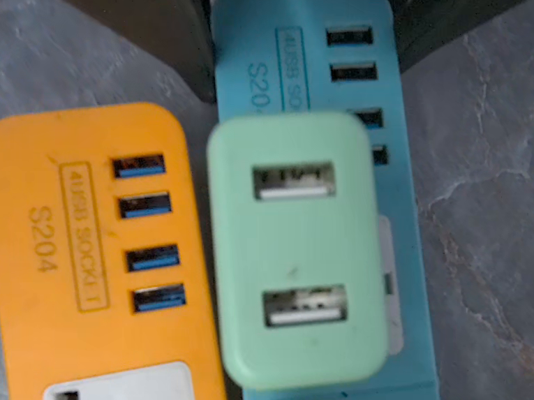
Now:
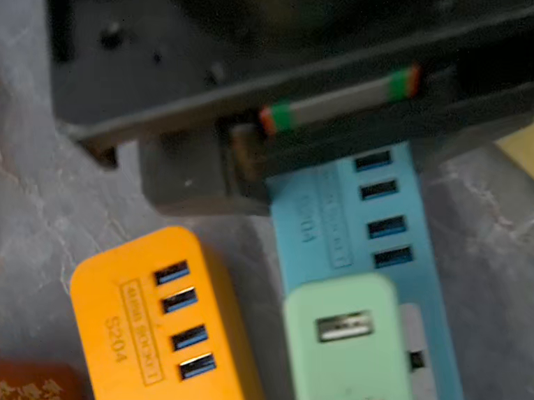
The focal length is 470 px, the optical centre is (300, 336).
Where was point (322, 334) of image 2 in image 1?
moved
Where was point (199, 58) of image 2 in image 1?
moved
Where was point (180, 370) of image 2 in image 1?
moved
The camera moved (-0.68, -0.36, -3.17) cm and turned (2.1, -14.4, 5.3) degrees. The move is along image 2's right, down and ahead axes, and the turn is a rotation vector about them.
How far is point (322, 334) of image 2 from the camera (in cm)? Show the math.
Same point in image 1: it moved, so can't triangulate
Depth ≈ 10.1 cm
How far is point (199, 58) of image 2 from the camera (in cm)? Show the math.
Same point in image 1: it moved, so can't triangulate
Depth ≈ 8.2 cm
